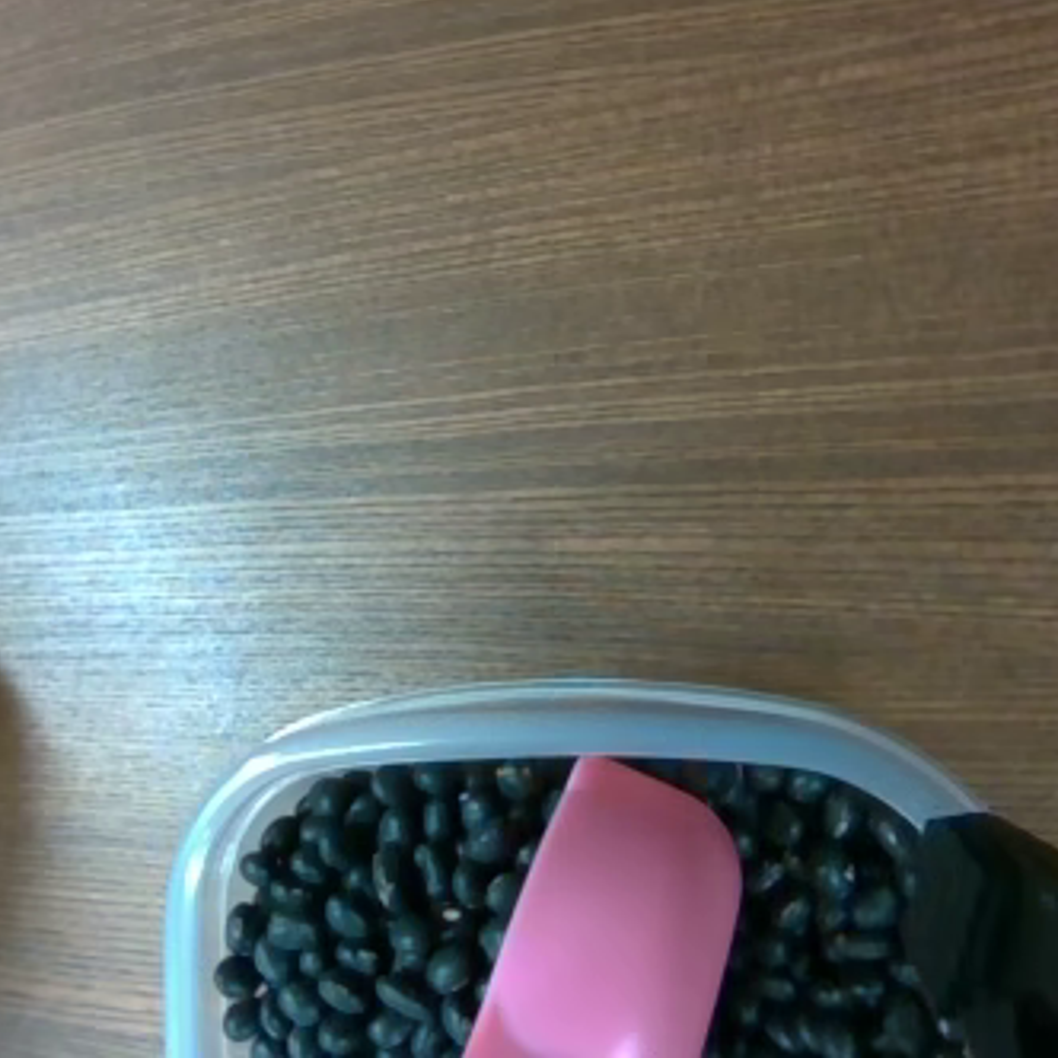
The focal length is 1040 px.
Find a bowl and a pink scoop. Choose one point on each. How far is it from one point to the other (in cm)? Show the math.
Bowl: pixel (549, 718), depth ≈ 18.7 cm
Pink scoop: pixel (603, 983), depth ≈ 16.7 cm
Offset in the image plane ≈ 3.9 cm
Depth offset = 18.7 - 16.7 = 2.0 cm
Distance = sqrt(offset in the image plane^2 + depth offset^2) = sqrt(3.9^2 + 2.0^2) = 4.4 cm
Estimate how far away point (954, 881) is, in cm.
9.1
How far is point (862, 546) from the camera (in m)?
0.236
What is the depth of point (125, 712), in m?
0.305
